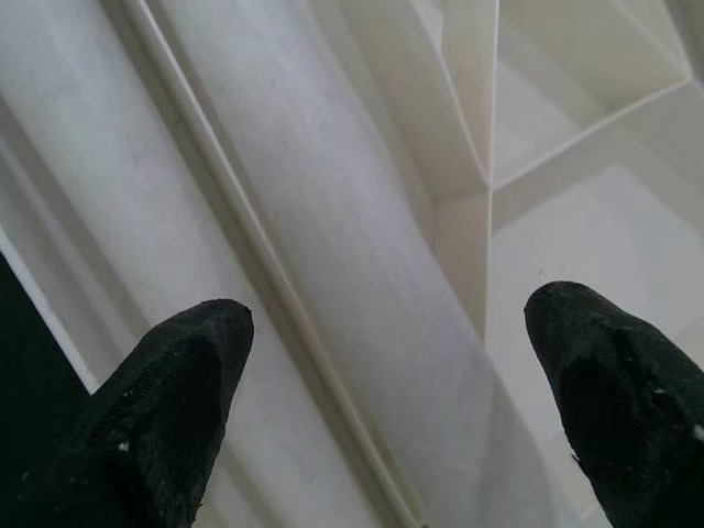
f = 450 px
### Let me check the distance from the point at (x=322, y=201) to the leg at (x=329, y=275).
2 cm

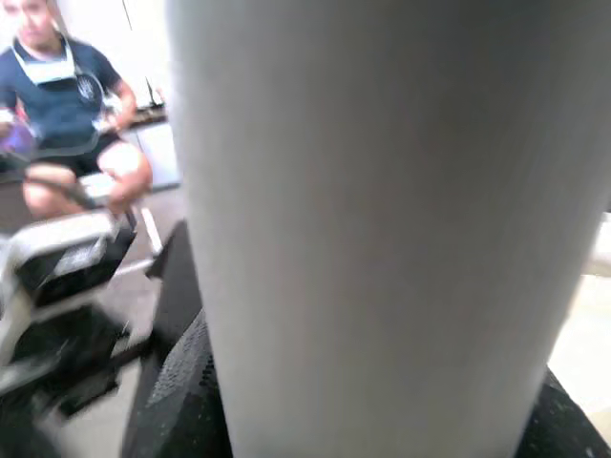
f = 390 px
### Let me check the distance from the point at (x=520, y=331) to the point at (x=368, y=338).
2 cm

